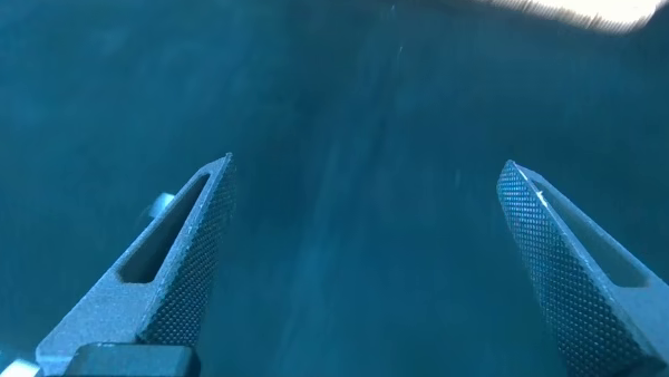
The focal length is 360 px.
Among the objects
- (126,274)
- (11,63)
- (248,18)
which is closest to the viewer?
(126,274)

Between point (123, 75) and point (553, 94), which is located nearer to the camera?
point (553, 94)

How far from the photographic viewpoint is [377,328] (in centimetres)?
31.5

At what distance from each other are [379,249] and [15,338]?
0.369 m

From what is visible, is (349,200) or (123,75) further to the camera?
(123,75)

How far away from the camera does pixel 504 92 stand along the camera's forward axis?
1.030ft

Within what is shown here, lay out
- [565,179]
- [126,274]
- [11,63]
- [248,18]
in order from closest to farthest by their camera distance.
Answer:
[126,274], [565,179], [248,18], [11,63]

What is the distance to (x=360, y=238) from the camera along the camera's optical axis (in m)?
0.322

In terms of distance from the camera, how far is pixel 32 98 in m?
0.369

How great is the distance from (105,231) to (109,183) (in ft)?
0.153

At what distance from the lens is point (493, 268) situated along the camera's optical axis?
30.5cm

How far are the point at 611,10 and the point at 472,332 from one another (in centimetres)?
29.0

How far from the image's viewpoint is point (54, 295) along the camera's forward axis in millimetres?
356

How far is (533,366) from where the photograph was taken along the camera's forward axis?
0.973 ft

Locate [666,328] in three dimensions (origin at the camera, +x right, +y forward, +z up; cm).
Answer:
(6.6, 7.0, -2.8)

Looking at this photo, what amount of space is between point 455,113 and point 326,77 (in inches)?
4.76

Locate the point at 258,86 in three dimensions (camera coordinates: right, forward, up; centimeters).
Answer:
(-7.1, 34.1, 9.6)

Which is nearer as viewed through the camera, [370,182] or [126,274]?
[126,274]

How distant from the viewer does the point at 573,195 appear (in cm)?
30.1

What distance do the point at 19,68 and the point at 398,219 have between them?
1.348ft

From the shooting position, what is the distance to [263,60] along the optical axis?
1.119 ft

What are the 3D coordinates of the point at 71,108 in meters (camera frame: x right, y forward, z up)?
(-0.263, 0.364, 0.080)

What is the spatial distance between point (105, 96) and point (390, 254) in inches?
12.48
